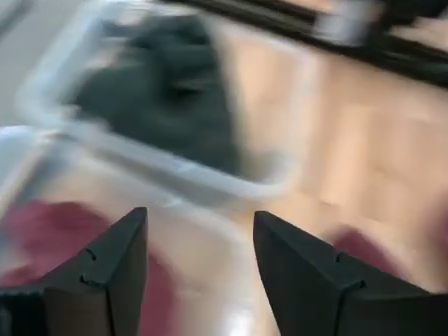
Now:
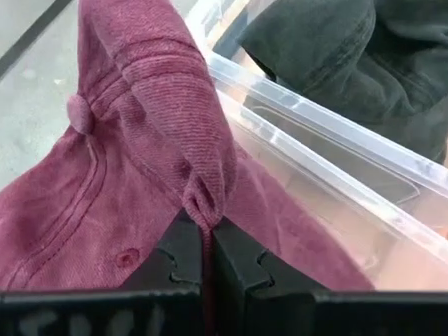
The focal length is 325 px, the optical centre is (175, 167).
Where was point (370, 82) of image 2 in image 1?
[157, 118]
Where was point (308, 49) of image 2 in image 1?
[108, 101]
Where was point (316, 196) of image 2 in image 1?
[165, 209]
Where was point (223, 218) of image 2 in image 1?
on the gripper
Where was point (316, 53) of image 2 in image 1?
[114, 103]
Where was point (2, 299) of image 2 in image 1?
on the gripper
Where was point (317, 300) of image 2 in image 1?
on the gripper
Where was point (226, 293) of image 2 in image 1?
on the gripper
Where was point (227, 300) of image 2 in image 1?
on the gripper
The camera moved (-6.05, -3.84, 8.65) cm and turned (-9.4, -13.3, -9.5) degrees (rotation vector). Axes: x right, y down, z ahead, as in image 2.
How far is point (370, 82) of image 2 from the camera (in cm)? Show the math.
In image 1: (157, 118)
Lens distortion: small
Without the rotation = (157, 118) rotated by (9.4, 13.3, 9.5) degrees = (247, 64)
Parallax in x = 247 - 370 = -123 px
Pixels from centre = 247 - 175 = 72 px
Depth = (focal length * move right - pixels from centre * move ahead) / parallax = (325 * (-6.05) - 72 * 8.65) / (-123) = (-1966.25 - 622.8) / (-123) = -2589.05 / (-123) = 21.0 cm
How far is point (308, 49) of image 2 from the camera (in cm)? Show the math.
In image 1: (108, 101)
Lens distortion: small
Without the rotation = (108, 101) rotated by (9.4, 13.3, 9.5) degrees = (199, 40)
Parallax in x = 199 - 308 = -109 px
Pixels from centre = 199 - 175 = 24 px
Depth = (focal length * move right - pixels from centre * move ahead) / parallax = (325 * (-6.05) - 24 * 8.65) / (-109) = (-1966.25 - 207.6) / (-109) = -2173.85 / (-109) = 19.9 cm
